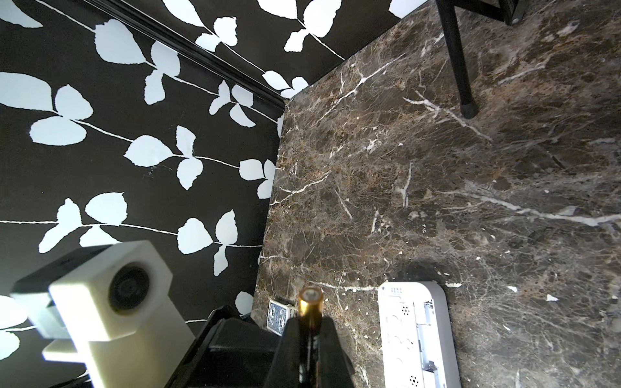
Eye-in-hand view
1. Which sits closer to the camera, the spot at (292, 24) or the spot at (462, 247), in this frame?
the spot at (462, 247)
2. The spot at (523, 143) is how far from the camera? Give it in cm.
approximately 25.4 cm
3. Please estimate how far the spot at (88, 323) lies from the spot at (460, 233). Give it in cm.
approximately 35.1 cm
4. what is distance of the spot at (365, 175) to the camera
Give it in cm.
approximately 43.1 cm
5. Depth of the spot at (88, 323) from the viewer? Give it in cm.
approximately 8.8 cm
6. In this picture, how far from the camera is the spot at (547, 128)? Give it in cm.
approximately 24.1 cm
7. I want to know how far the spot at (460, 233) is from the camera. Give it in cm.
approximately 28.6 cm
